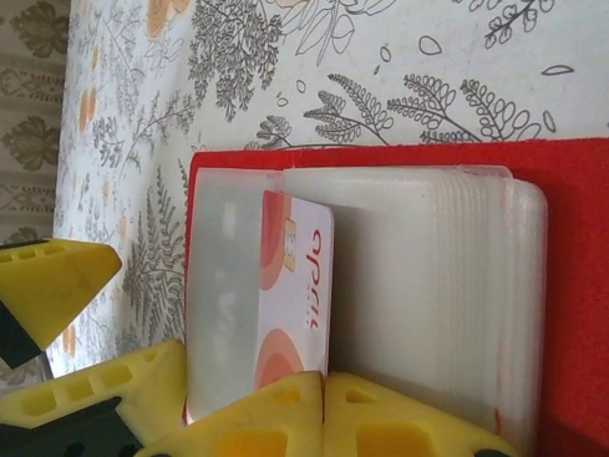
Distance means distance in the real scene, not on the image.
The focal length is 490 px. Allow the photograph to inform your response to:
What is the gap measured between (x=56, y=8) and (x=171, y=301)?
0.553 m

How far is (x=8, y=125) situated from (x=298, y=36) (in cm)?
58.6

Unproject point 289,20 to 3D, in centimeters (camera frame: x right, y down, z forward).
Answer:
(-0.4, -6.2, 14.3)

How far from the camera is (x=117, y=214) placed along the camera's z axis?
31.2 cm

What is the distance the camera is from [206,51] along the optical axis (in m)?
0.197

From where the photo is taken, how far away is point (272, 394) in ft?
0.268

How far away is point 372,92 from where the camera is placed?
0.111 m

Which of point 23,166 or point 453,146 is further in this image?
point 23,166

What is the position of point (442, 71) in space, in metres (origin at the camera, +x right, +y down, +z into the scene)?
(0.027, -0.031, 0.094)

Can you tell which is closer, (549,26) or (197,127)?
(549,26)

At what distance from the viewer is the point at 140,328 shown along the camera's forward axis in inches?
10.17

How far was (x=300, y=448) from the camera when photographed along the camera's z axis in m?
0.066

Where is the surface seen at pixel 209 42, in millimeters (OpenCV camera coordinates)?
(-38, -75, 194)

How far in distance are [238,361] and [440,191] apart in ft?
0.302

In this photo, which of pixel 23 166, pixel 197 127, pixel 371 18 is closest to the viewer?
pixel 371 18

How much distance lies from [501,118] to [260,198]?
73 mm

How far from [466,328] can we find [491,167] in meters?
0.027

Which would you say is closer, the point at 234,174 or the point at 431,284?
the point at 431,284

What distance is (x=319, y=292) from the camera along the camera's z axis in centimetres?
9.5

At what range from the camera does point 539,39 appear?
0.252 ft

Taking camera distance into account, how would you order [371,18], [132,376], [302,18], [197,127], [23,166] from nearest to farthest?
[371,18] < [302,18] < [132,376] < [197,127] < [23,166]

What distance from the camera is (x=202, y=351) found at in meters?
0.168

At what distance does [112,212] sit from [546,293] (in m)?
0.299
